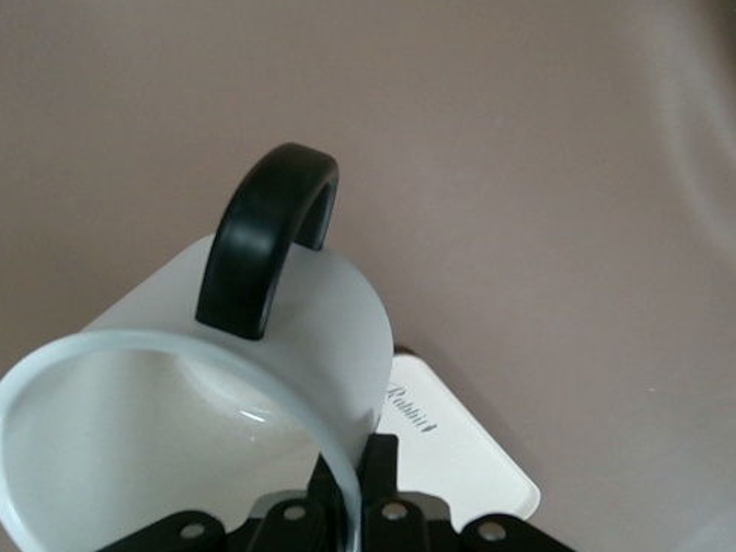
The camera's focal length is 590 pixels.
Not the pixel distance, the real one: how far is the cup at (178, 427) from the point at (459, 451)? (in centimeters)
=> approximately 49.5 cm
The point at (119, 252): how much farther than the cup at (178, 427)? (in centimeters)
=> approximately 28.3 cm
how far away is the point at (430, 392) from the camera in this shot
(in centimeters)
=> approximately 60.0 cm
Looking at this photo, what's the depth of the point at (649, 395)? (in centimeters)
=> approximately 68.2 cm
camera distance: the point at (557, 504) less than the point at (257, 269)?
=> no
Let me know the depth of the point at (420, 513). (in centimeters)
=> approximately 11.9 cm
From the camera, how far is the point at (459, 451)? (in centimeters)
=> approximately 64.3 cm
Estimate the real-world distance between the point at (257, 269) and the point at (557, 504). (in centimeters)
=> approximately 70.6 cm
